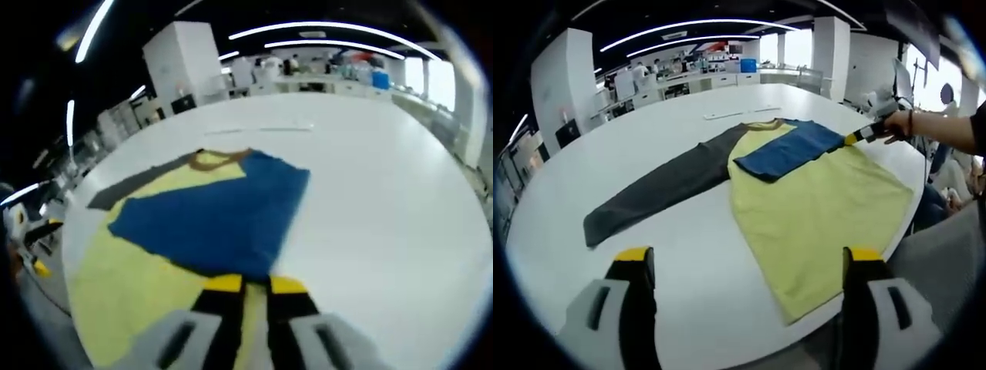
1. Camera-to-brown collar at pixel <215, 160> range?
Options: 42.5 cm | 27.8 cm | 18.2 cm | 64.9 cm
27.8 cm
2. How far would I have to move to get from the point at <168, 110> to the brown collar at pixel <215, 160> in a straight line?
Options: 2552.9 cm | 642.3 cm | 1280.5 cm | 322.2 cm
322.2 cm
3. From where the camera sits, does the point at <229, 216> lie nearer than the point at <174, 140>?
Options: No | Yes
Yes
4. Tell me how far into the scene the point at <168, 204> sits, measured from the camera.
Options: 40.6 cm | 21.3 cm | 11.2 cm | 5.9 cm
21.3 cm
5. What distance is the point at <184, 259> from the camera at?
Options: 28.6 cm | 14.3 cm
14.3 cm
